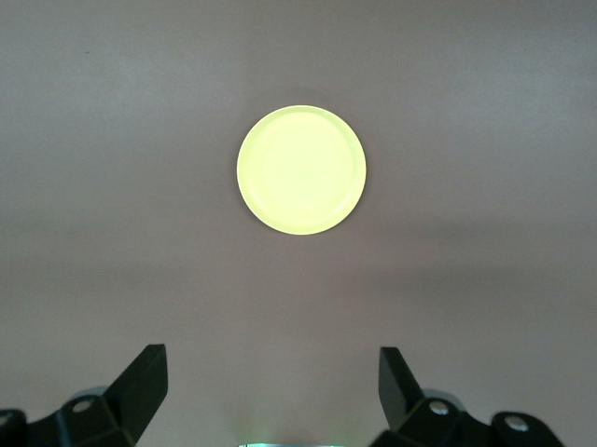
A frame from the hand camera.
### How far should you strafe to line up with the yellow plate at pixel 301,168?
Right: 1.6 centimeters

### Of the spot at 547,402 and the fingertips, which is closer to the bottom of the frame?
The spot at 547,402

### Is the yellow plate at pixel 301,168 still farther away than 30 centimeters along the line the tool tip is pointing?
Yes

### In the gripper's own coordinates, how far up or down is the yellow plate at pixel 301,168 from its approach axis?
Up: 10.0 centimeters

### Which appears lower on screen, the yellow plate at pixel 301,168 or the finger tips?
The finger tips

